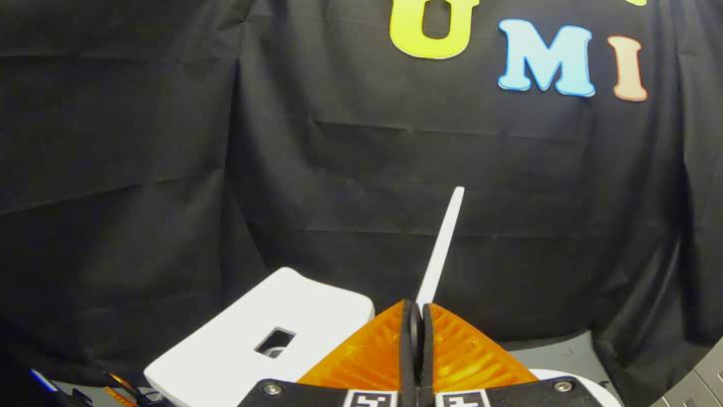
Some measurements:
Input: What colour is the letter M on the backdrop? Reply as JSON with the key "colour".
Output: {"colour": "light blue"}
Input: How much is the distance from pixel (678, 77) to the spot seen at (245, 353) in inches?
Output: roughly 65.7 inches
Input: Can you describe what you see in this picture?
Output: Two orange gripper fingers are closed together near a slim white stick and a white object with a square opening, with colourful letters on dark fabric behind them.
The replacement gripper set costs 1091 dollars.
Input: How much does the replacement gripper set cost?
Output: It costs 1091 dollars.
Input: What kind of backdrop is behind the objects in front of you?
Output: A wrinkled black cloth hangs behind them.
